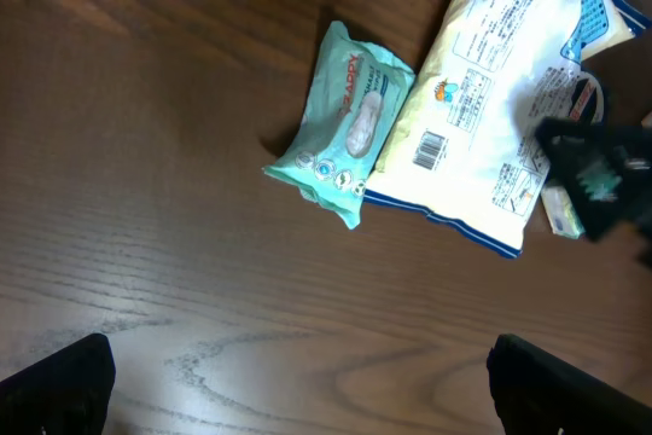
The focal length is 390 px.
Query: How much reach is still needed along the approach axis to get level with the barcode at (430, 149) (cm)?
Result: Looks like 19.1 centimetres.
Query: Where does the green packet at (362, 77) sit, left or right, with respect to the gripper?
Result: Right, no doubt.
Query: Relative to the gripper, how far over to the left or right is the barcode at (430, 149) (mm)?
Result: Should be 91 millimetres right.
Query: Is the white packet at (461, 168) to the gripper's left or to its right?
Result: Hmm, right.
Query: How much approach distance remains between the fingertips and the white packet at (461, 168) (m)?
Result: Looks like 0.185 metres.
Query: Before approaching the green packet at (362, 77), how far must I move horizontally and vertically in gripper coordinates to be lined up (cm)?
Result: You'd move 4.2 centimetres right and 4.3 centimetres up.
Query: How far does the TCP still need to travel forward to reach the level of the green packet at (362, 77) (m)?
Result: 0.193 metres more.
